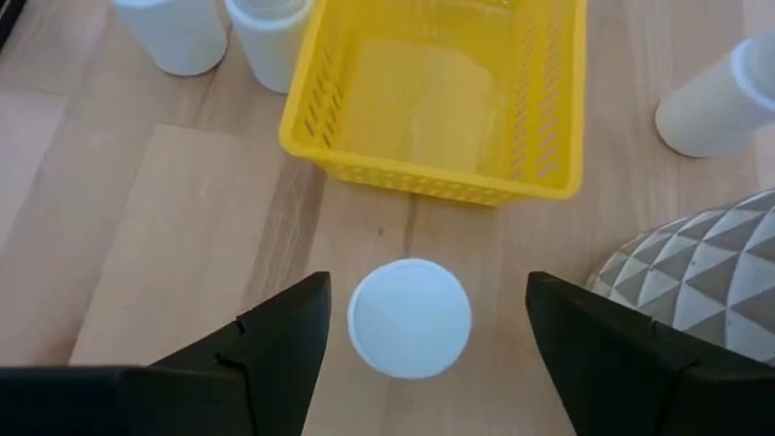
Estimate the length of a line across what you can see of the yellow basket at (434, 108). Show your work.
Physical size ≈ 11.5 cm
Edge pixels: (287, 102), (583, 102)
Apparent size = 583 - 287 = 296 px
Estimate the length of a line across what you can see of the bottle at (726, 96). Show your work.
Physical size ≈ 3.7 cm
Edge pixels: (706, 69), (753, 132)
Apparent size = sqrt((753 - 706)^2 + (132 - 69)^2) = 79 px
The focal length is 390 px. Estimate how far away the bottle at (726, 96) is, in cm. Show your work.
Distance = focal length * physical size / apparent size = 390 * 3.7 / 79 = 18.3 cm
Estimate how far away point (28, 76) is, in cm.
20.7
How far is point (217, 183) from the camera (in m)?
0.20
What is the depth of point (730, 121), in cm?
18.4
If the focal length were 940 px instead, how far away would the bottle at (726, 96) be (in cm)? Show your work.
Distance = focal length * physical size / apparent size = 940 * 3.7 / 79 = 44.0 cm
